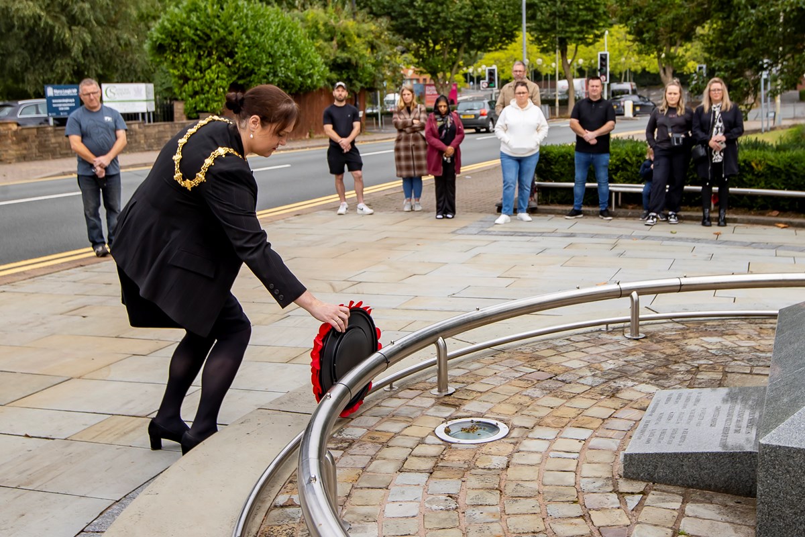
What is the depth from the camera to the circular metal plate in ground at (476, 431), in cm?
428.1
